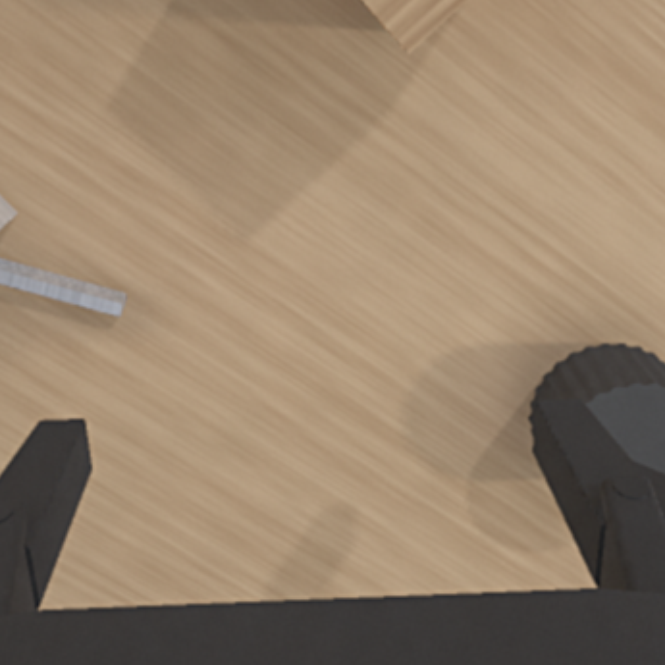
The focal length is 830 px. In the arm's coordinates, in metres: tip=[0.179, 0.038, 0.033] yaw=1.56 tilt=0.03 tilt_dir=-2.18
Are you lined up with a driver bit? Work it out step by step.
Driver bit: at (54, 286)
Spot straight below the gripper: (312, 318)
Error right in the image ≈ -0.057 m
Error up in the image ≈ 0.012 m
Image right, in the arm's axes = (cos(yaw), sin(yaw)) = (cos(1.56), sin(1.56)) = (0.011, 1.000)
Image up, in the arm's axes = (-sin(yaw), cos(yaw)) = (-1.000, 0.011)
Move = error right × image right + error up × image up = -0.057 × (0.011, 1.000) + 0.012 × (-1.000, 0.011) = (-0.013, -0.057) m
Target = tip + move = (0.179, 0.038) + (-0.013, -0.057) = (0.166, -0.019) m
Distance to move = √((-0.013)² + (-0.057)²) = 0.058 m
Lined up (within 0.02 m)? 0.058 ≥ 0.02, so no
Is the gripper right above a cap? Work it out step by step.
Cap: at (638, 407)
Spot straight below the gripper: (312, 318)
Error right in the image ≈ 0.068 m
Error up in the image ≈ -0.013 m
Image right, in the arm's axes = (cos(yaw), sin(yaw)) = (cos(1.56), sin(1.56)) = (0.011, 1.000)
Image up, in the arm's axes = (-sin(yaw), cos(yaw)) = (-1.000, 0.011)
Move = error right × image right + error up × image up = 0.068 × (0.011, 1.000) + (-0.013) × (-1.000, 0.011) = (0.014, 0.068) m
Target = tip + move = (0.179, 0.038) + (0.014, 0.068) = (0.193, 0.106) m
Distance to move = √(0.014² + 0.068²) = 0.069 m
Lined up (within 0.02 m)? 0.069 ≥ 0.02, so no
